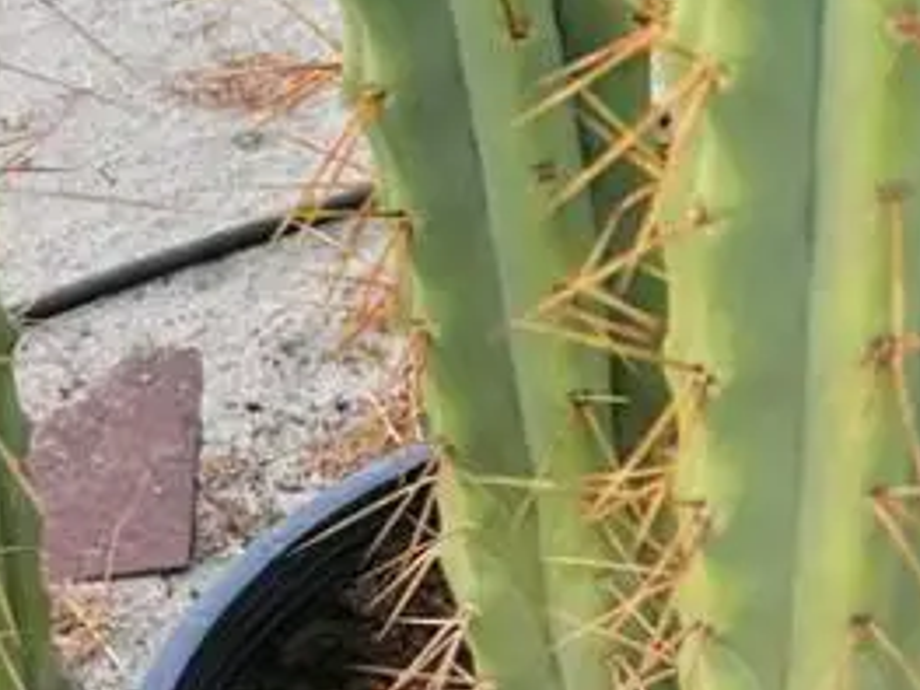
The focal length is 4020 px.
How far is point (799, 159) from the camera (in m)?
0.862
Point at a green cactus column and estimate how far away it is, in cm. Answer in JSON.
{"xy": [848, 162], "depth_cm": 86.0}
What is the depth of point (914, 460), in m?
0.902
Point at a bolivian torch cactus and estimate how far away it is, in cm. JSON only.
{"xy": [498, 103], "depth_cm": 98.1}
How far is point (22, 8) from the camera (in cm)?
183.0
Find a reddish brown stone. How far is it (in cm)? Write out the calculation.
Location: (124, 471)
Endpoints: (85, 579), (162, 348)
Size in pixels = √((162 − 85)² + (579 − 348)²) = 243 px
True size ≈ 9.4 cm
Depth = focal length × true size / size in pixels = 4020 × 9.4 / 243 = 155.5 cm
